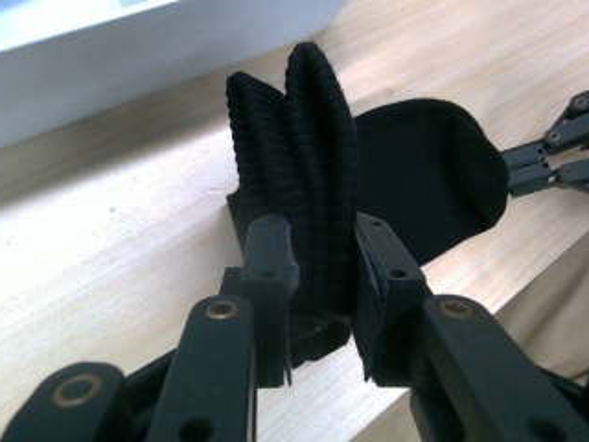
What is the distance between the camera and the spot at (346, 383)? Use a full sentence.
Answer:
In this image, the depth of the spot at (346, 383) is roughly 8.4 inches.
Along the viewing direction, how far away is the spot at (420, 345)? Use a full sentence.
Answer:
The spot at (420, 345) has a depth from the camera of 2.9 inches.
Please tell me the depth of the spot at (446, 350) as seen from the camera. Use a full sentence.
Answer:
Along the camera's viewing axis, the spot at (446, 350) is 2.4 inches out.
Determine whether the spot at (221, 306) or the spot at (0, 56) is closer to the camera. Use a full sentence.
Answer:
Of the spot at (221, 306) and the spot at (0, 56), the camera is closer to the spot at (221, 306).
